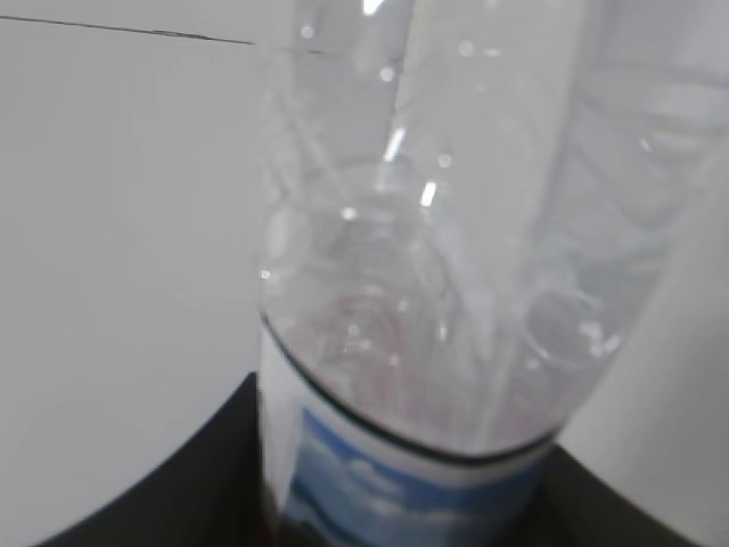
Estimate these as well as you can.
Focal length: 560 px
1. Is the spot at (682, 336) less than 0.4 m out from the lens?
Yes.
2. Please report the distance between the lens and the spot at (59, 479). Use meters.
Roughly 0.340 m.
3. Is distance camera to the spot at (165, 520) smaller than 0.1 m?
Yes.
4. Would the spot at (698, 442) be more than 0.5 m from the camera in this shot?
No.
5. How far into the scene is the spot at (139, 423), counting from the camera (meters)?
Roughly 0.347 m.
